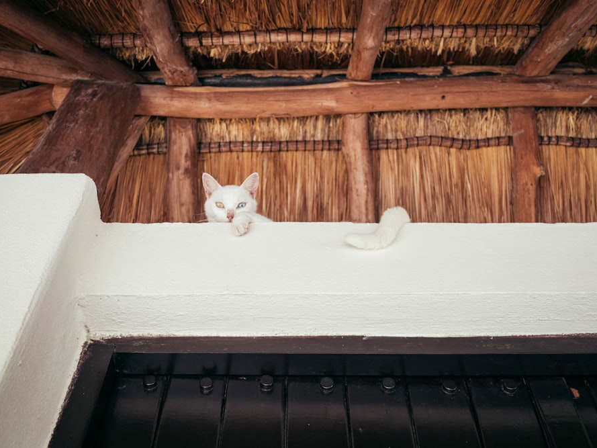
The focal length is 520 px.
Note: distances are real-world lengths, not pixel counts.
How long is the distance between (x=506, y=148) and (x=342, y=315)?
1.51m

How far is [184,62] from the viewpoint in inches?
78.6

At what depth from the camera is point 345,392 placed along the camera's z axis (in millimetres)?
1006

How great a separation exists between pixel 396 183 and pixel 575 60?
90 cm

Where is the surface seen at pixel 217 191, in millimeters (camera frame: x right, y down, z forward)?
(-323, -129, 2101)

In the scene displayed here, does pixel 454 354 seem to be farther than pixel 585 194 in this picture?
No

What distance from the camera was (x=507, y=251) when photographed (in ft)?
3.81

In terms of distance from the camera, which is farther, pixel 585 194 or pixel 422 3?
pixel 585 194

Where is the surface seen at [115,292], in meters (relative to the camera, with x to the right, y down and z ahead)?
(-0.36, 0.14, 1.04)

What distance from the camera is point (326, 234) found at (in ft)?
4.03

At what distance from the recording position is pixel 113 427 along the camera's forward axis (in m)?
0.94

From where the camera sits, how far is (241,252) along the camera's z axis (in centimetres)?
115

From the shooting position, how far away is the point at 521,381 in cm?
103

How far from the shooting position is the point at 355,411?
3.18ft

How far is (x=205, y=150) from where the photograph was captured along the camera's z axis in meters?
2.30

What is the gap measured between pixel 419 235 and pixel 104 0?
4.42ft

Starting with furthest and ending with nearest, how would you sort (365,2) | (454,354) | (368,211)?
(368,211) → (365,2) → (454,354)

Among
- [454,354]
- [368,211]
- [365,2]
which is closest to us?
[454,354]

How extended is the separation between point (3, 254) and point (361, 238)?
2.29 feet

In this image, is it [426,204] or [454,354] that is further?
[426,204]

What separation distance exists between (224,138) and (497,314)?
1.57m

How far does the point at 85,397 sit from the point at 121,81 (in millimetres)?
1420

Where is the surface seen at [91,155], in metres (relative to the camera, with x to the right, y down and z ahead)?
(-0.64, -0.21, 1.63)
